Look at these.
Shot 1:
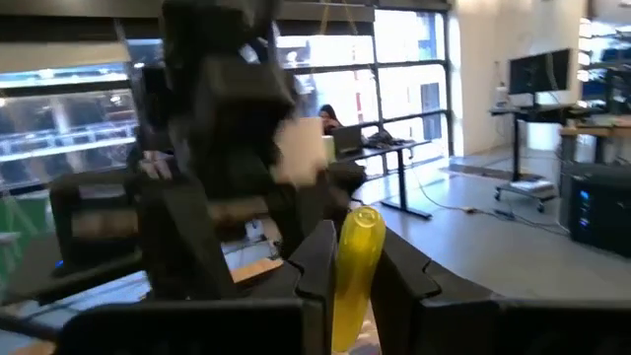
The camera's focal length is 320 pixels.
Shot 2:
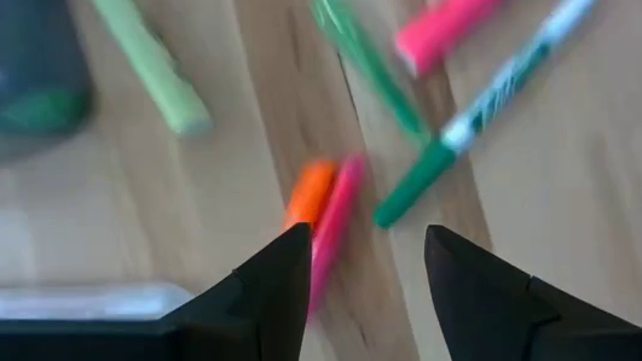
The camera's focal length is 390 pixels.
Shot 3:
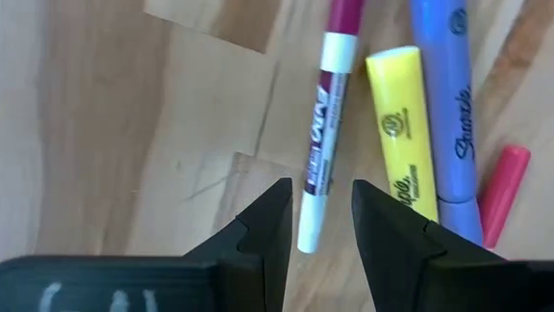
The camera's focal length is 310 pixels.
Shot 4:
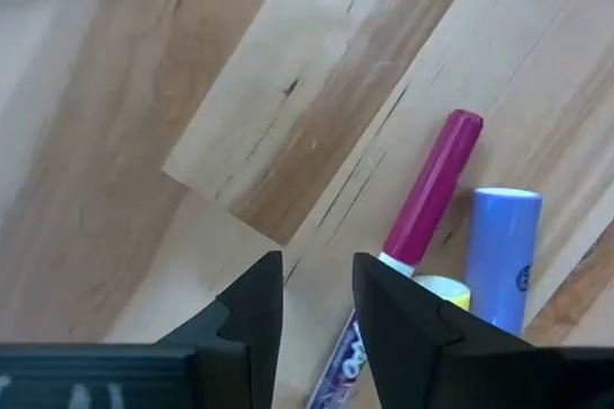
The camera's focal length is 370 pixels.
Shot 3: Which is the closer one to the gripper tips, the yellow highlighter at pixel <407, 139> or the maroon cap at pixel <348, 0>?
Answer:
The yellow highlighter.
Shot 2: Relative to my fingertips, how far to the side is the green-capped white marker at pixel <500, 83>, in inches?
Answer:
Right 2.3 inches.
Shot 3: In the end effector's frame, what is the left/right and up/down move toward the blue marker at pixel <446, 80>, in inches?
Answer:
Right 1.6 inches and up 1.5 inches.
